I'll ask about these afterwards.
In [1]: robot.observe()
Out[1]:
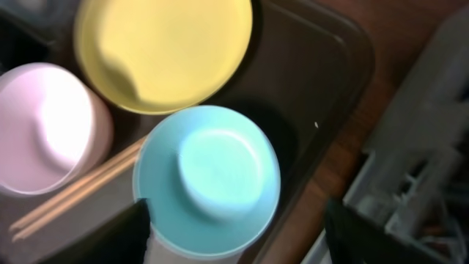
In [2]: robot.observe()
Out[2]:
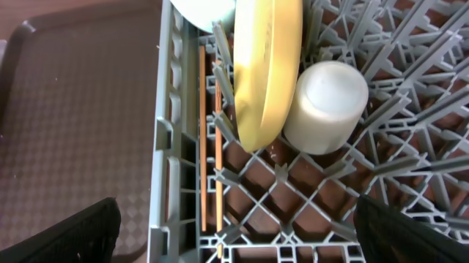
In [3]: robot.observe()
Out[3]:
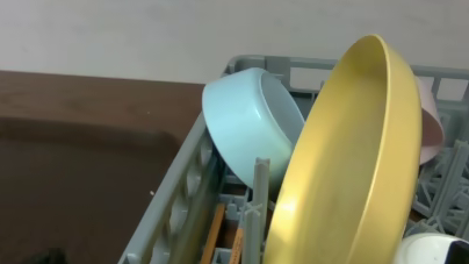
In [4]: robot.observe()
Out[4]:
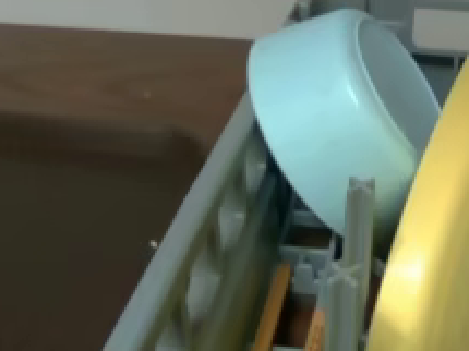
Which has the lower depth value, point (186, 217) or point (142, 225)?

Point (186, 217).

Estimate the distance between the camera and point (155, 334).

0.214 metres.

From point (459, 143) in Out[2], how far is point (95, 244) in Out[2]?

0.315 metres.

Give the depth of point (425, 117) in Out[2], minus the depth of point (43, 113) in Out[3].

-0.296 metres.

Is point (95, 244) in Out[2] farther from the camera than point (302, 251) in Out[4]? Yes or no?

No.

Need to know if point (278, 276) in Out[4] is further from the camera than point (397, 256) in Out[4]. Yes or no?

Yes.

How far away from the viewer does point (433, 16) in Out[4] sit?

0.459 metres.

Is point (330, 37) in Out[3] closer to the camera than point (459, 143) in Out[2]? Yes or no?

No.

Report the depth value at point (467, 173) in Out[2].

0.238 metres.

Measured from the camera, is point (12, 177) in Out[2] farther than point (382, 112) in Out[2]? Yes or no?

Yes.

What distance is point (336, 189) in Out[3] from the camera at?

0.250 metres.

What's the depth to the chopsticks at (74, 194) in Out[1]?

0.246 metres.

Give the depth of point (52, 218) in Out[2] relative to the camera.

0.315 metres.

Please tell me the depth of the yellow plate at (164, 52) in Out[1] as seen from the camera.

0.249 metres.

